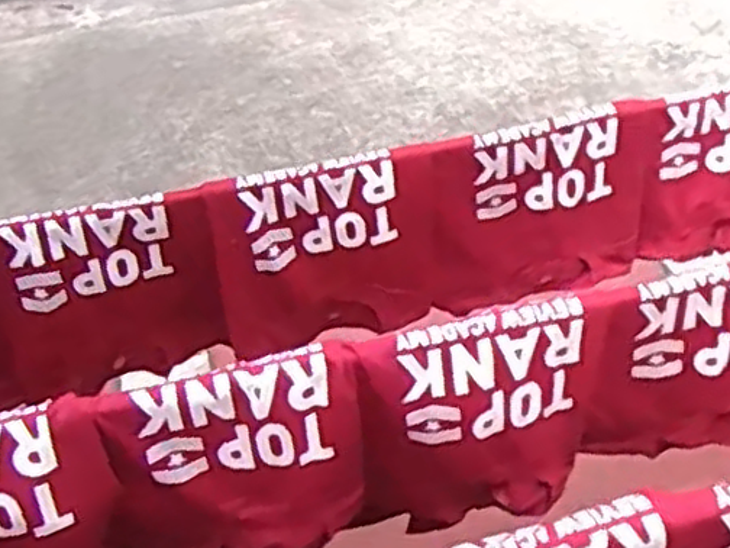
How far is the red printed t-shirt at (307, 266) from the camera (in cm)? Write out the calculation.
Endpoints: (217, 269), (434, 228)
Physical size ≈ 35.9 cm
Size in the image = √((434 − 217)² + (269 − 228)²) = 221 px
Focal length ≈ 910 px
Depth = focal length × physical size / size in the image = 910 × 35.9 / 221 = 147.8 cm
